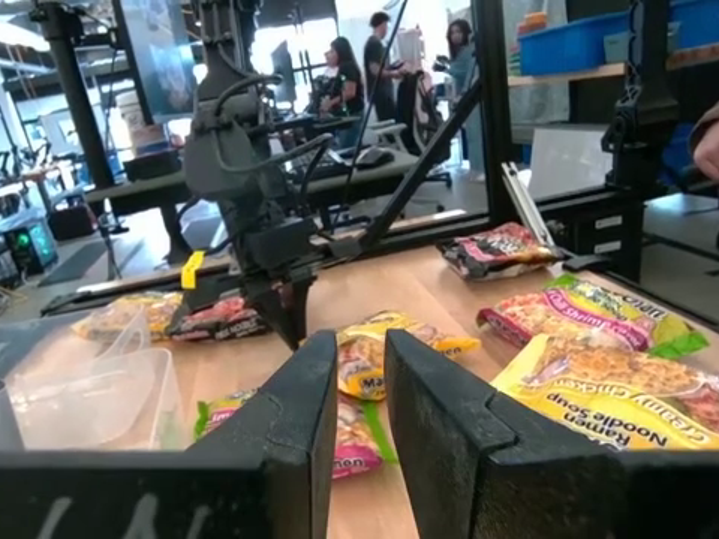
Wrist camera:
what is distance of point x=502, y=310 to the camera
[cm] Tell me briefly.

Seen from the camera, point x=502, y=310 lies at a depth of 46.2 centimeters.

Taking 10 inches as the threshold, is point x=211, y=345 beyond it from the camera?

Yes

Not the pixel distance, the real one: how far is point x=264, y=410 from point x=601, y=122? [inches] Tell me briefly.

Straight-line distance, point x=264, y=410 to point x=601, y=122: 104.0 inches.

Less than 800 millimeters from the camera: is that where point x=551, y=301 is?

Yes

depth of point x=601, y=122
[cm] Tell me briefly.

In camera coordinates, point x=601, y=122 has a depth of 234.7 centimeters.

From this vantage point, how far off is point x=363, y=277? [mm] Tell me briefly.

The depth of point x=363, y=277 is 673 millimeters.

